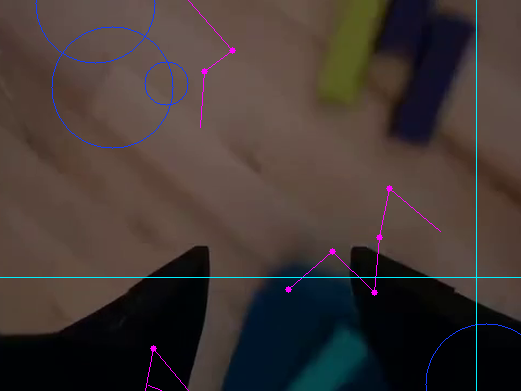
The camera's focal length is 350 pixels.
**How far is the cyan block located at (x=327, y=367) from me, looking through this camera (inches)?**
That's 9.2 in.

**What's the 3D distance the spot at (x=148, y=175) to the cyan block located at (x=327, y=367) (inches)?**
Roughly 7.1 in in a straight line.

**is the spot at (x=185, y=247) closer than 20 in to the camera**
Yes

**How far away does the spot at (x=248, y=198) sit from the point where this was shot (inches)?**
Roughly 9.6 in from the viewpoint.

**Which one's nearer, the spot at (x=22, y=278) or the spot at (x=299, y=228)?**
The spot at (x=299, y=228) is closer.

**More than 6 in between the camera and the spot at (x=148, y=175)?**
Yes

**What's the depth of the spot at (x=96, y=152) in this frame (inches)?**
Depth: 10.0 in.

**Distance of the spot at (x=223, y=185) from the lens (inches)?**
Close to 9.7 in.

